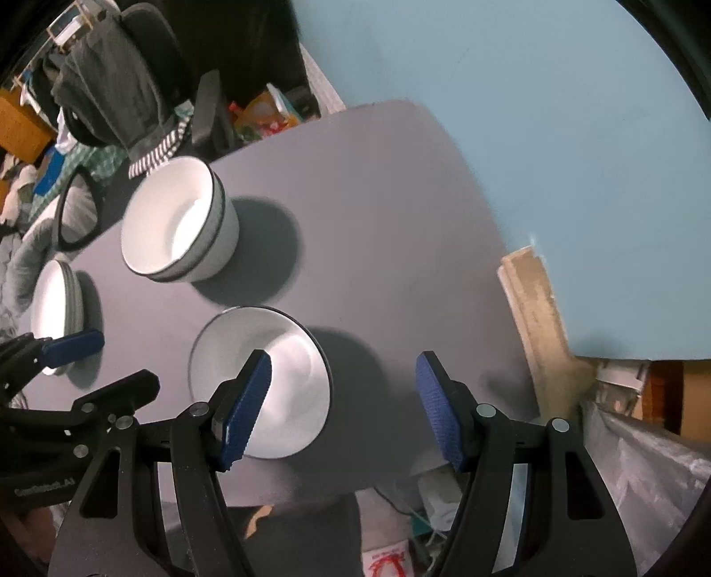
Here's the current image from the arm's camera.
Q: Tell me whether the point at (302, 163) is closer to the camera than the point at (313, 471).
A: No
Q: Distance of the point at (250, 386) relative to the point at (416, 137)? A rough figure will do. Reply in plain English.
A: About 11in.
Q: Camera-to-point at (302, 302) range? A rough figure will do. Reply in plain English.
A: Approximately 9in.
